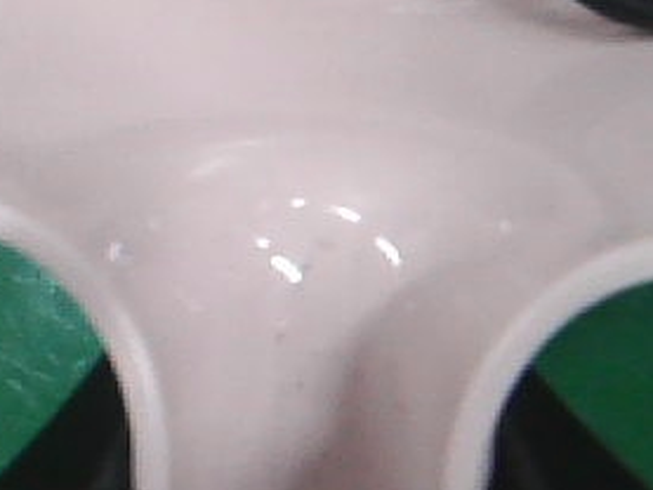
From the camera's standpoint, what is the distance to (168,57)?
5.22 inches

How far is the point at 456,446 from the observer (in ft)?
0.32

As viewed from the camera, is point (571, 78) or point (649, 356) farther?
point (649, 356)

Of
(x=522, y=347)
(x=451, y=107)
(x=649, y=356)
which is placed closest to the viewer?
(x=522, y=347)

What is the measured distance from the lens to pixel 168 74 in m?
0.13

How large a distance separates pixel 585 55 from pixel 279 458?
0.06 m

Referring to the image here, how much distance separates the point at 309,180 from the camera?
4.50 inches

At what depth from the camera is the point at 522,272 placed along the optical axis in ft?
0.32

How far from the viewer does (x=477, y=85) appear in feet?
0.42

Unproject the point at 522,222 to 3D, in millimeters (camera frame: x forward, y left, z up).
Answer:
(106, -18, 2)

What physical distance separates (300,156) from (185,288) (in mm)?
23

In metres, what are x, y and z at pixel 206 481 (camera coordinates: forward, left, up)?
(0.099, 0.010, -0.019)

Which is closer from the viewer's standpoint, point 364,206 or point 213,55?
point 364,206

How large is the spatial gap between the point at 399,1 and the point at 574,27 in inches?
0.85

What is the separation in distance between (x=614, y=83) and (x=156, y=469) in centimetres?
6.3

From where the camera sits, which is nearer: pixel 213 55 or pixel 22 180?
pixel 22 180

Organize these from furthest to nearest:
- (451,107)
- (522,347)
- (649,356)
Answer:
(649,356)
(451,107)
(522,347)

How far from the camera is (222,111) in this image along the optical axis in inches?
4.93

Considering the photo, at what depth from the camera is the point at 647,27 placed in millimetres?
130

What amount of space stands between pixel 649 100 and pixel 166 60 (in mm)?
54

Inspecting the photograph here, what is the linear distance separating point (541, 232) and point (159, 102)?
4.6cm

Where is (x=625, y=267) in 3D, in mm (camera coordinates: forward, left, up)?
(91, -23, -2)

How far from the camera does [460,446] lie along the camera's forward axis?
100mm
